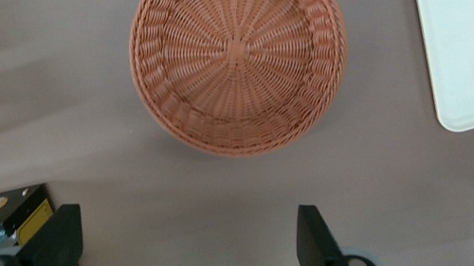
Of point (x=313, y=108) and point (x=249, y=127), point (x=249, y=127) is lower.
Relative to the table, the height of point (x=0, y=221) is four inches.
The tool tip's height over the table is sixteen inches.
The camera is twenty-two inches above the table.
